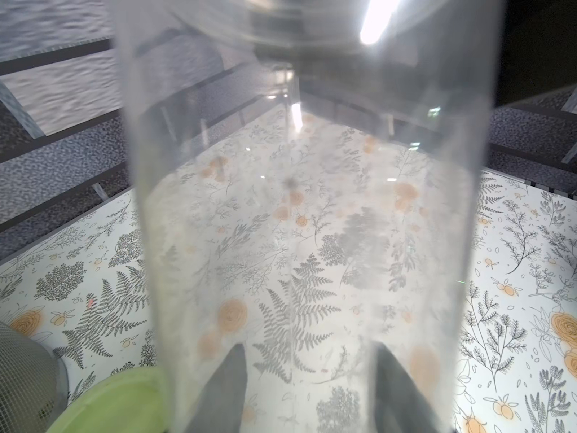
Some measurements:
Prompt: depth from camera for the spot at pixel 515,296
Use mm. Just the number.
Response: 296

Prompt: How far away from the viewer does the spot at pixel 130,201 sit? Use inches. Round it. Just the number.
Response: 18

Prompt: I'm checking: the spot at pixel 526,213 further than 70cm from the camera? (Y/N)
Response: N

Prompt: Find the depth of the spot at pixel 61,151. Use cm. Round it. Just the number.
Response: 43

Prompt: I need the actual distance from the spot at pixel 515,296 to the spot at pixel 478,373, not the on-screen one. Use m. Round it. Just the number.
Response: 0.12

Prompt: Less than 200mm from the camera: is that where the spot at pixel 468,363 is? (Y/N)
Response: N

